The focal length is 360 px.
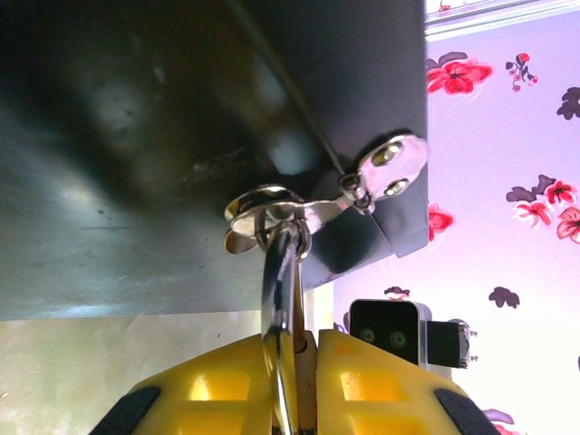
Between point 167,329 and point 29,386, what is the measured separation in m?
0.078

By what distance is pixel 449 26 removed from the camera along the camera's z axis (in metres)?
0.647

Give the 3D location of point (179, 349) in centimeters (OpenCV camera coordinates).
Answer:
(-6.8, 8.2, 21.9)

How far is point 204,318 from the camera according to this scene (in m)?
0.245

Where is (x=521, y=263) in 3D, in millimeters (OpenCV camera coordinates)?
(369, 73, 562)

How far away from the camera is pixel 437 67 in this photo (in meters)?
0.661

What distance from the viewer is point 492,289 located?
56.9cm

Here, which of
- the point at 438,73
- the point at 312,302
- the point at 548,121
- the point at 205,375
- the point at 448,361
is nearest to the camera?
the point at 205,375

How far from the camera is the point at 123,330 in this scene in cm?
17.9

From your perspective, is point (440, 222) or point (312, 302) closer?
point (312, 302)

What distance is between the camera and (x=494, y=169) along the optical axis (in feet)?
1.966

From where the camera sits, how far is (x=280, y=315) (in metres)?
0.065

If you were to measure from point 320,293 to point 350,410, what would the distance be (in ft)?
1.508

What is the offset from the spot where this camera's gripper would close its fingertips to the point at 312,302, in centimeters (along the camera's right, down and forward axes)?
(2.8, 8.3, 37.7)

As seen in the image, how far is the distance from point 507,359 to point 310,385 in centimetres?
60.1

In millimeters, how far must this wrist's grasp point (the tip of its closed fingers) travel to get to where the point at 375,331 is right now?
119

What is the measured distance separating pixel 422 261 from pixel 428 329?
44.3 centimetres

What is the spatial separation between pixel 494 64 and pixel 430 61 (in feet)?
0.360

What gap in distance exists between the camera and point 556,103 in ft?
1.912

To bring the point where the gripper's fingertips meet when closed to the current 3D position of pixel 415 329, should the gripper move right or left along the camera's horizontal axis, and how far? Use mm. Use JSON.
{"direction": "right", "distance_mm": 66}

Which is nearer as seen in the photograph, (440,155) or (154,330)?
(154,330)

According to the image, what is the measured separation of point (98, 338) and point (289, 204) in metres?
0.138

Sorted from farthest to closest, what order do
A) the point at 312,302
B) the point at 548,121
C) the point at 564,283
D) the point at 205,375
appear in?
the point at 548,121, the point at 564,283, the point at 312,302, the point at 205,375

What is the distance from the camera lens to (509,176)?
0.589 m

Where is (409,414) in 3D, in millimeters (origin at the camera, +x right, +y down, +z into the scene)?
(19, 32, 58)

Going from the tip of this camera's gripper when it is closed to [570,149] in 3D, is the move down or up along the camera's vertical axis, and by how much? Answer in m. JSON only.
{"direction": "up", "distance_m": 0.139}

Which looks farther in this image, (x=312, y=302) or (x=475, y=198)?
(x=475, y=198)
